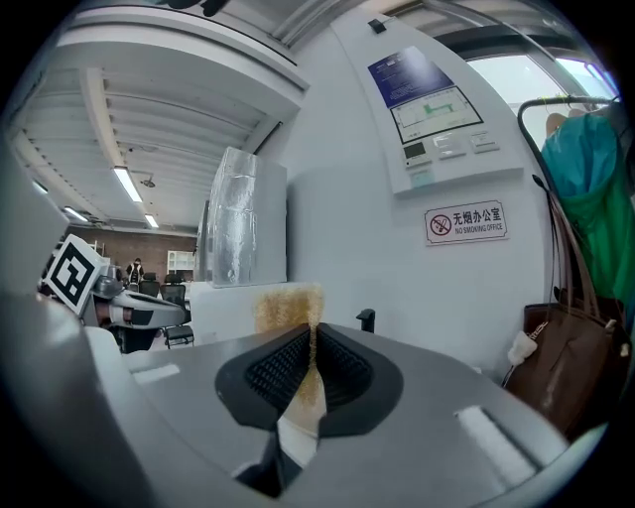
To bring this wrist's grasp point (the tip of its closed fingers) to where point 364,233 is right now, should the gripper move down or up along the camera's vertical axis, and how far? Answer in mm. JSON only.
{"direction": "up", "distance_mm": 125}

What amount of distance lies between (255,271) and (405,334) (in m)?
0.66

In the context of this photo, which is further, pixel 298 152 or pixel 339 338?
pixel 298 152

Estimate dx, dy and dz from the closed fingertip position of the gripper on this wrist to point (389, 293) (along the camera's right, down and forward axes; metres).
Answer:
(0.260, 0.089, 0.371)

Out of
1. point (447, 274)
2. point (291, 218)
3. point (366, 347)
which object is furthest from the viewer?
point (291, 218)

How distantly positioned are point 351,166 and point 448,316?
2.228ft

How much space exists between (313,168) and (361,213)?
440mm

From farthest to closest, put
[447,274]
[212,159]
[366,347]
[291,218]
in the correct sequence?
[212,159] > [291,218] > [447,274] > [366,347]

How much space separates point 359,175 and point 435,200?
0.32 metres

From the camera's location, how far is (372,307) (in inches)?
20.24

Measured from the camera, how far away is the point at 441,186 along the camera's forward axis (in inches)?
14.10

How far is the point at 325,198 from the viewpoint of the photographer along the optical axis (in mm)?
710

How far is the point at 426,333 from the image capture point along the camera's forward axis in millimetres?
374

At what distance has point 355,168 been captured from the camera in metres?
0.60

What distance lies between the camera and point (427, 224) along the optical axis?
40.7 cm

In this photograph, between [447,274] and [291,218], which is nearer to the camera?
[447,274]

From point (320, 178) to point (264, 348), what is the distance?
0.81 m

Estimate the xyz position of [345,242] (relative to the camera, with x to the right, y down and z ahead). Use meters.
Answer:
(0.124, -0.041, 0.618)

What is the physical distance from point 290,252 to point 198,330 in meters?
0.59

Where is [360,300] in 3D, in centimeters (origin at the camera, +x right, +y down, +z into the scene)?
(17.2, 18.5, 55.1)

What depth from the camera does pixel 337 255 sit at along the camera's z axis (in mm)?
642

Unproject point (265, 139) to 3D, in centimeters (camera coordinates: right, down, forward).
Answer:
(-56.3, -125.5, 138.7)

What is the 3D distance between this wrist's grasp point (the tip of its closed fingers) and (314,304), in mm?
15

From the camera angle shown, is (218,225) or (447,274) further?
(218,225)

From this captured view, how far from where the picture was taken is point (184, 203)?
281.8cm

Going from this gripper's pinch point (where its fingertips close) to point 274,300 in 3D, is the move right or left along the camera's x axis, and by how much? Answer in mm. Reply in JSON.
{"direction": "left", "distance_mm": 28}

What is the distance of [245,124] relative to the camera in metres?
1.27
